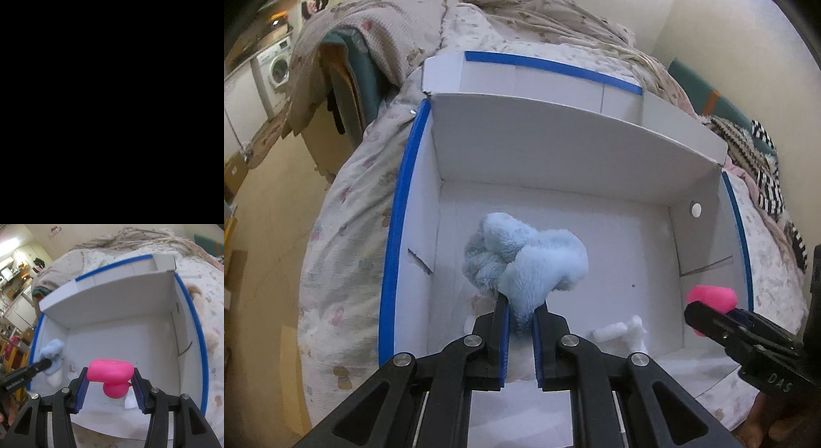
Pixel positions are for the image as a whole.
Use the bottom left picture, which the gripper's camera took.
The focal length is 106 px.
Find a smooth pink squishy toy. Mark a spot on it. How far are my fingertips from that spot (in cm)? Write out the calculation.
Where the fingertips would meet: pixel (111, 372), depth ≈ 12.9 cm
Smooth pink squishy toy: pixel (111, 370), depth ≈ 9.3 cm
Forward = object depth − fingertip depth = 9.3 − 12.9 = -3.6 cm
Right of the fingertips ≈ -0.1 cm
Down from the fingertips ≈ -1.2 cm
Total distance = √(forward² + right² + down²) = √((-3.6)² + (-0.1)² + (-1.2)²) = 3.8 cm
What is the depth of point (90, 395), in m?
0.238
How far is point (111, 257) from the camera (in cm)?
76.8
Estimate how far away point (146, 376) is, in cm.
20.3
